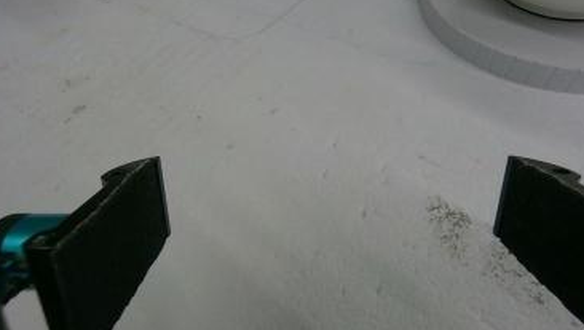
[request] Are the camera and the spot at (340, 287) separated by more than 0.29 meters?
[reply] no
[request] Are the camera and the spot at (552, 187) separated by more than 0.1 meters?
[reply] no
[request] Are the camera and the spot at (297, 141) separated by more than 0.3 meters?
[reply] no
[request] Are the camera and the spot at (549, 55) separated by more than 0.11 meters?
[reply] yes
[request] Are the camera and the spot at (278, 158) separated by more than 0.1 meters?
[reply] yes
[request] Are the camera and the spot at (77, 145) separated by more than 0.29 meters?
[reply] no
